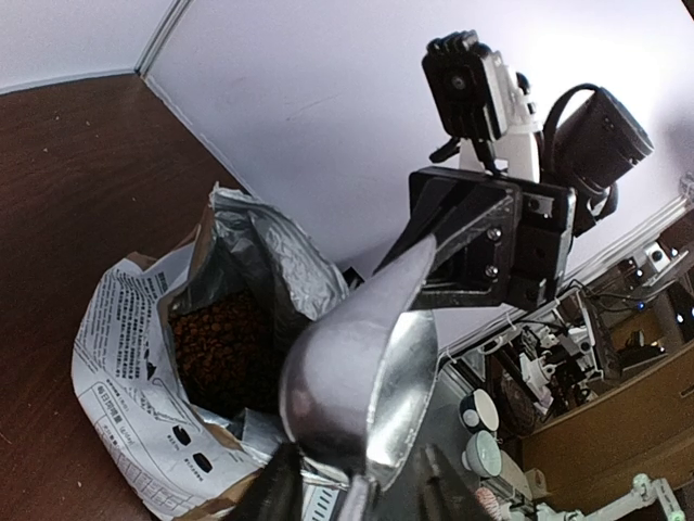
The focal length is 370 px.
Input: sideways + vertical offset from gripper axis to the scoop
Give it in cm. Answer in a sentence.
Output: Move 0.1cm to the left and 3.2cm up to align with the scoop.
